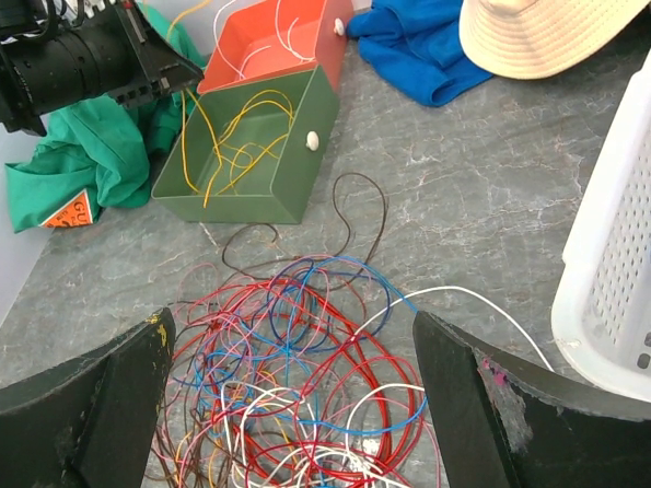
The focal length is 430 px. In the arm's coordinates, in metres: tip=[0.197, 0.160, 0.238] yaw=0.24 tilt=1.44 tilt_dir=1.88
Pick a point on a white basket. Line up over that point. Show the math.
White basket: pixel (601, 312)
Going straight down, the gripper lands at: (434, 433)
Offset right in the picture ≈ 0.119 m
Offset up in the picture ≈ 0.044 m
Picture right, in the arm's axes = (cos(yaw), sin(yaw)) = (cos(0.24), sin(0.24)) = (0.971, 0.238)
Picture up, in the arm's axes = (-sin(yaw), cos(yaw)) = (-0.238, 0.971)
Move = offset right × picture right + offset up × picture up = 0.119 × (0.971, 0.238) + 0.044 × (-0.238, 0.971) = (0.105, 0.071) m
New position = tip + move = (0.197, 0.160) + (0.105, 0.071) = (0.302, 0.231) m
Length of the move = √(0.105² + 0.071²) = 0.127 m
Lined up to begin with (within 0.02 m)? 0.127 ≥ 0.02, so no
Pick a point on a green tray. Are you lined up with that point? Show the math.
Green tray: pixel (272, 194)
Going straight down, the gripper lands at: (434, 433)
Offset right in the picture ≈ -0.110 m
Offset up in the picture ≈ 0.230 m
Picture right, in the arm's axes = (cos(yaw), sin(yaw)) = (cos(0.24), sin(0.24)) = (0.971, 0.238)
Picture up, in the arm's axes = (-sin(yaw), cos(yaw)) = (-0.238, 0.971)
Move = offset right × picture right + offset up × picture up = -0.110 × (0.971, 0.238) + 0.230 × (-0.238, 0.971) = (-0.162, 0.197) m
New position = tip + move = (0.197, 0.160) + (-0.162, 0.197) = (0.035, 0.357) m
Length of the move = √((-0.162)² + 0.197²) = 0.255 m
Lined up (within 0.02 m)? 0.255 ≥ 0.02, so no
